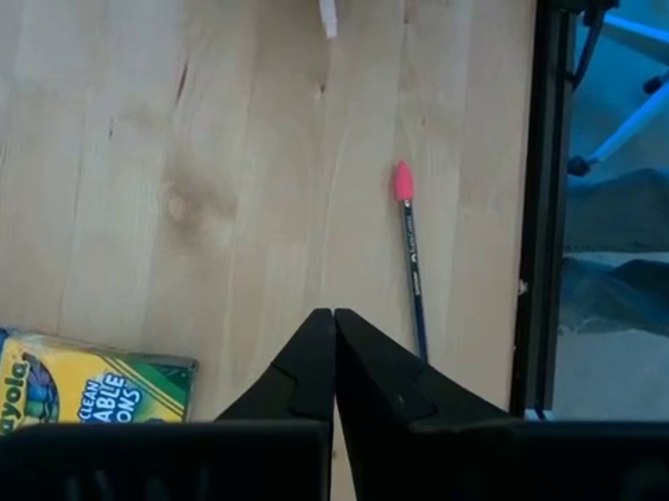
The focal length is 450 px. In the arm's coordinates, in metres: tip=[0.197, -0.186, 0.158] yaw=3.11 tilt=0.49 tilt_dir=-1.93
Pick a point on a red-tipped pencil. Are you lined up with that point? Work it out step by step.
Red-tipped pencil: at (410, 258)
Going straight down, the gripper lands at: (258, 318)
Error right in the picture ≈ 0.096 m
Error up in the picture ≈ 0.038 m
Picture right, in the arm's axes = (cos(yaw), sin(yaw)) = (cos(3.11), sin(3.11)) = (-1.000, 0.032)
Picture up, in the arm's axes = (-sin(yaw), cos(yaw)) = (-0.032, -1.000)
Move = error right * picture right + error up * picture up = 0.096 * (-1.000, 0.032) + 0.038 * (-0.032, -1.000) = (-0.097, -0.035) m
Target = tip + move = (0.197, -0.186) + (-0.097, -0.035) = (0.100, -0.221) m
Distance to move = sqrt((-0.097)^2 + (-0.035)^2) = 0.103 m
Lined up (within 0.02 m)? 0.103 >= 0.02, so no
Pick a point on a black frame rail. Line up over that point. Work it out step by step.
Black frame rail: at (541, 209)
Going straight down, the gripper lands at: (258, 318)
Error right in the picture ≈ 0.187 m
Error up in the picture ≈ 0.072 m
Picture right, in the arm's axes = (cos(yaw), sin(yaw)) = (cos(3.11), sin(3.11)) = (-1.000, 0.032)
Picture up, in the arm's axes = (-sin(yaw), cos(yaw)) = (-0.032, -1.000)
Move = error right * picture right + error up * picture up = 0.187 * (-1.000, 0.032) + 0.072 * (-0.032, -1.000) = (-0.189, -0.066) m
Target = tip + move = (0.197, -0.186) + (-0.189, -0.066) = (0.008, -0.252) m
Distance to move = sqrt((-0.189)^2 + (-0.066)^2) = 0.200 m
Lined up before the move (within 0.02 m)? 0.200 >= 0.02, so no
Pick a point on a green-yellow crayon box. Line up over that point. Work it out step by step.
Green-yellow crayon box: at (81, 393)
Going straight down, the gripper lands at: (258, 318)
Error right in the picture ≈ -0.093 m
Error up in the picture ≈ -0.037 m
Picture right, in the arm's axes = (cos(yaw), sin(yaw)) = (cos(3.11), sin(3.11)) = (-1.000, 0.032)
Picture up, in the arm's axes = (-sin(yaw), cos(yaw)) = (-0.032, -1.000)
Move = error right * picture right + error up * picture up = -0.093 * (-1.000, 0.032) + (-0.037) * (-0.032, -1.000) = (0.094, 0.034) m
Target = tip + move = (0.197, -0.186) + (0.094, 0.034) = (0.291, -0.152) m
Distance to move = sqrt(0.094^2 + 0.034^2) = 0.100 m
Lined up before the move (within 0.02 m)? 0.100 >= 0.02, so no
